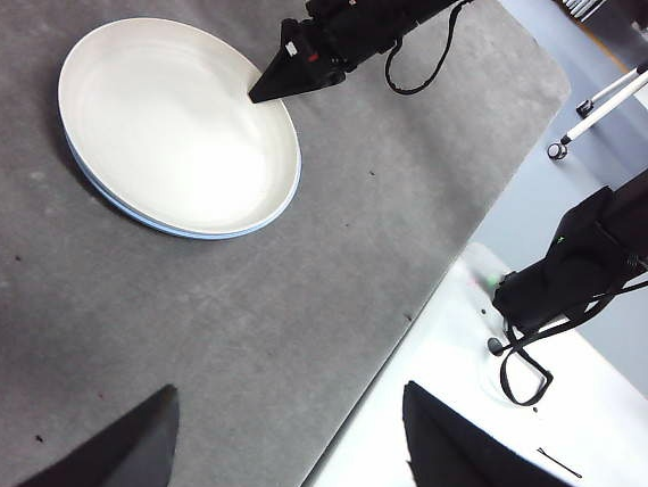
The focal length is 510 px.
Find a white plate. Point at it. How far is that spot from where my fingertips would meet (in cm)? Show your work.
Where the fingertips would meet: pixel (296, 397), depth ≈ 12.3 cm
White plate: pixel (172, 126), depth ≈ 45.3 cm
Ahead = object depth - fingertip depth = 45.3 - 12.3 = 33.0 cm
Right of the fingertips ≈ -10.6 cm
Down from the fingertips ≈ -15.8 cm
Total distance = √(ahead² + right² + down²) = √(33.0² + (-10.6)² + (-15.8)²) = 38.1 cm
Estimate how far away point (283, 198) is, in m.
0.453
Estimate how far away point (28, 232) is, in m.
0.364
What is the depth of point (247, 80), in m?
0.501
